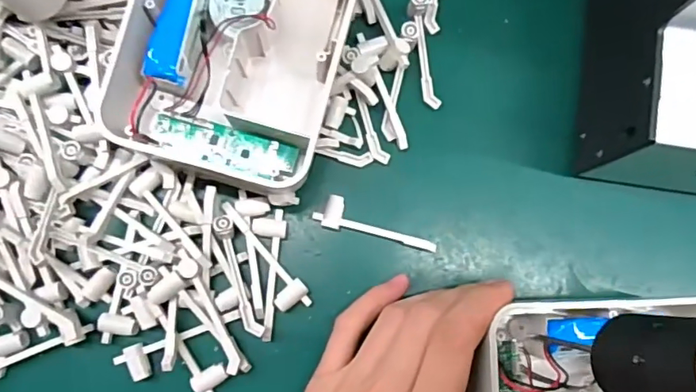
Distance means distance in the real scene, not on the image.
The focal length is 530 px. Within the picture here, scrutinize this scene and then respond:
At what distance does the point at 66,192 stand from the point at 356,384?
17.7 cm

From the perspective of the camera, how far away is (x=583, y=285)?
29.9cm

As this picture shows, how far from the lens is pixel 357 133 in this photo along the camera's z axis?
306mm

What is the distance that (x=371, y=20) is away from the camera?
312 millimetres

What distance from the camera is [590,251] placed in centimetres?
30.3

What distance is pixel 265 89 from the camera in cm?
28.9

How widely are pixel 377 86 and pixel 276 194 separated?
85 mm

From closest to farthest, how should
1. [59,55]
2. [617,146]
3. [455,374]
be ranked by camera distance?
[455,374]
[617,146]
[59,55]

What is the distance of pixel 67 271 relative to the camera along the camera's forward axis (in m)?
0.28

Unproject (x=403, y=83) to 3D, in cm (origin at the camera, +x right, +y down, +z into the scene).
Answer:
(3.3, -6.5, 31.1)

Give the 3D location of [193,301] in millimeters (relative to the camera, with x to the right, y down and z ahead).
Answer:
(-81, 56, 278)

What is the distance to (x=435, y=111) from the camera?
1.015ft

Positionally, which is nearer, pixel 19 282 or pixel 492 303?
pixel 492 303

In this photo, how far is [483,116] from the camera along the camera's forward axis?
0.31 m

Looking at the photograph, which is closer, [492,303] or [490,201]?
[492,303]

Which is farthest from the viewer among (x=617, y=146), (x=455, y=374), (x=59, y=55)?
(x=59, y=55)

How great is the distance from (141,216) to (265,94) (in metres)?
0.09

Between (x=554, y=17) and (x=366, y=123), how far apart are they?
0.437 feet

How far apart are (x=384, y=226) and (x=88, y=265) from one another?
0.526 feet

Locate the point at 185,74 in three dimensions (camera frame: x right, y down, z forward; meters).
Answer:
(-0.078, -0.058, 0.262)

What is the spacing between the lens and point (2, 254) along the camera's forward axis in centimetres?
27.7

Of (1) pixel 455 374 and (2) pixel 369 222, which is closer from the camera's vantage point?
(1) pixel 455 374
